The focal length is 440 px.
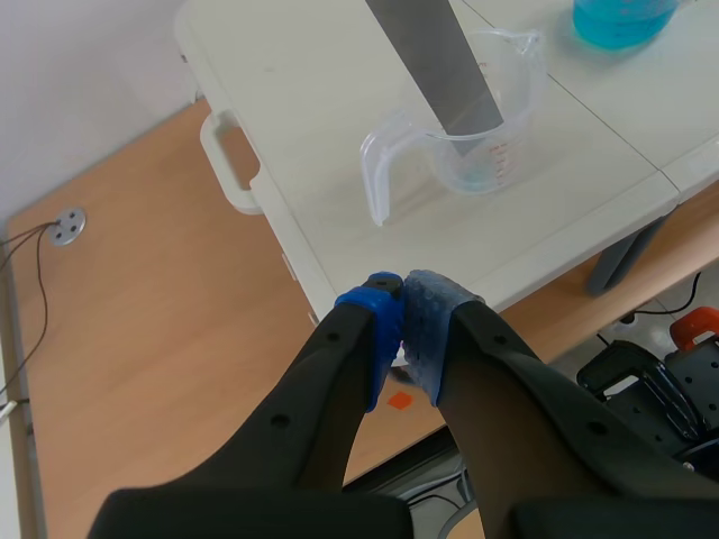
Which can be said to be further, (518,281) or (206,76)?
(206,76)

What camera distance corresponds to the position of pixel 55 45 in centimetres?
63.9

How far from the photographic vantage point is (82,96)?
2.326 feet

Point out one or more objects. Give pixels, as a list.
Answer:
- plate [434,69]
- clear beaker [472,128]

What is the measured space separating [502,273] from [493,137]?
0.099 meters

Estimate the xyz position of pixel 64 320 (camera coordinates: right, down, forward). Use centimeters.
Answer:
(-46.5, 6.6, 68.0)

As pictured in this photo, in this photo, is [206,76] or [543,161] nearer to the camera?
[543,161]

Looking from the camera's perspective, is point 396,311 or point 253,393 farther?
point 253,393

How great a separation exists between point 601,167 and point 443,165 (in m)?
0.121

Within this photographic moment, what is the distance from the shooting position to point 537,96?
27.9cm

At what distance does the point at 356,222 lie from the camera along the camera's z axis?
1.204 feet

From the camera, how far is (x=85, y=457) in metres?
0.585

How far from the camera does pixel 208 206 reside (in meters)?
0.695

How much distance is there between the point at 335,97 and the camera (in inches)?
16.82

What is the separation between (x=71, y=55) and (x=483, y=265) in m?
0.704

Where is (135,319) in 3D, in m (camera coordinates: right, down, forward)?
(-0.337, 0.061, 0.649)

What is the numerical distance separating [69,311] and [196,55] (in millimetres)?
449

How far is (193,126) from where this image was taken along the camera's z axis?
0.775 metres
